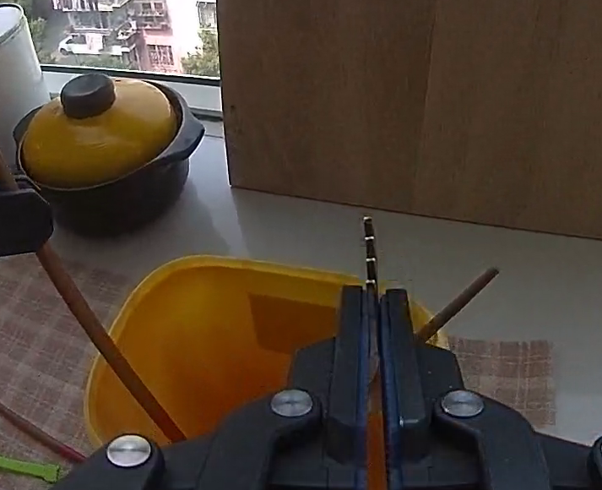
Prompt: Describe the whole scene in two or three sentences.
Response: A black gripper reaches over a yellow plastic container on a light countertop, holding a thin stick-like item between its jaws, with other sticks leaning in or near the container. Behind it are a dark pot with a yellow lid and a large wooden panel, and a checkered cloth or mat lies beneath the container. A window at the top left looks out on buildings and greenery.

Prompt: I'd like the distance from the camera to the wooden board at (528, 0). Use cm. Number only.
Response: 31.0

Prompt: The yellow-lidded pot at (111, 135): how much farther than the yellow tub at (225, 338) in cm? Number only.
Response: 12.0

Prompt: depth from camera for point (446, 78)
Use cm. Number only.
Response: 36.8

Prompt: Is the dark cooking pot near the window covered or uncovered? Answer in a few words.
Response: Covered with its lid

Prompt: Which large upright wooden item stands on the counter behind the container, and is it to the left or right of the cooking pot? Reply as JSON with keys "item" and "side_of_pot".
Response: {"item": "wooden board", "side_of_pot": "right"}

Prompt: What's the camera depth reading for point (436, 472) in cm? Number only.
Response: 7.4

